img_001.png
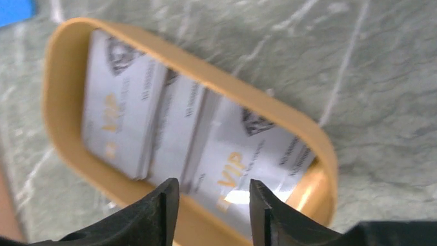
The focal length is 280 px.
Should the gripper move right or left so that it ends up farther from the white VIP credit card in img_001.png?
right

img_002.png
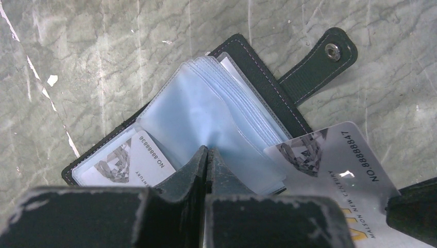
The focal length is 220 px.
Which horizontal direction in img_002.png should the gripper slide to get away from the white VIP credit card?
right

